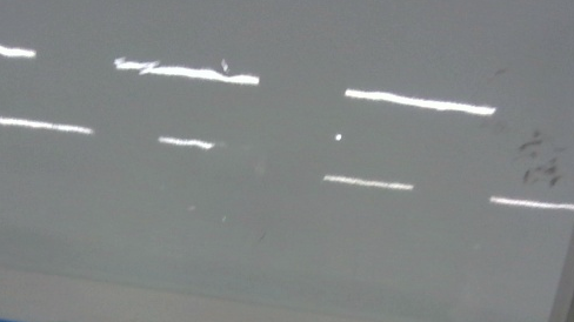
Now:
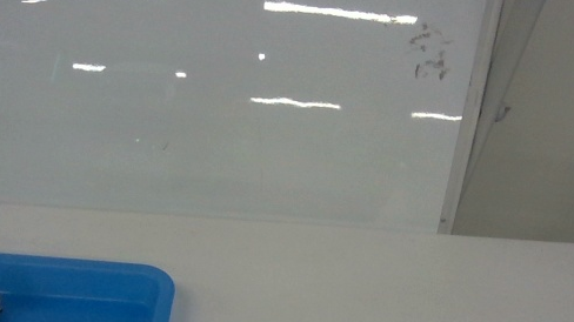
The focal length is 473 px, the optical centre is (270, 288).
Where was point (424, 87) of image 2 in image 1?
[533, 193]
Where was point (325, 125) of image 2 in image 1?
[425, 225]
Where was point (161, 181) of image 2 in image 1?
[254, 271]
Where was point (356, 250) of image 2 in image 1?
out of view
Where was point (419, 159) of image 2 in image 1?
[525, 264]
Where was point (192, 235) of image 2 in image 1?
out of view
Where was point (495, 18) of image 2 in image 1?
out of view
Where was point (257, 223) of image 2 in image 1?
[347, 320]
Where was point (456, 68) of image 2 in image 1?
[570, 175]
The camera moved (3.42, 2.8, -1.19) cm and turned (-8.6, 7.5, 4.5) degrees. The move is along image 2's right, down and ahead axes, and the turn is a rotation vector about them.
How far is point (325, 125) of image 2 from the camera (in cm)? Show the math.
In image 1: (425, 225)
Lens distortion: small
Without the rotation = (425, 225) rotated by (8.6, -7.5, -4.5) degrees = (355, 144)
Parallax in x = 355 − 325 = 30 px
Pixels from centre = 355 − 270 = 85 px
Depth = (focal length × move right − pixels from centre × move ahead) / parallax = (473 × 3.42 − 85 × (-1.19)) / 30 = (1617.66 − (-101.15)) / 30 = 1718.81 / 30 = 57.3 cm
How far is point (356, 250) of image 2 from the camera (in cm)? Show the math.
In image 1: out of view, so can't triangulate
Depth by eye ≈ 56.5 cm
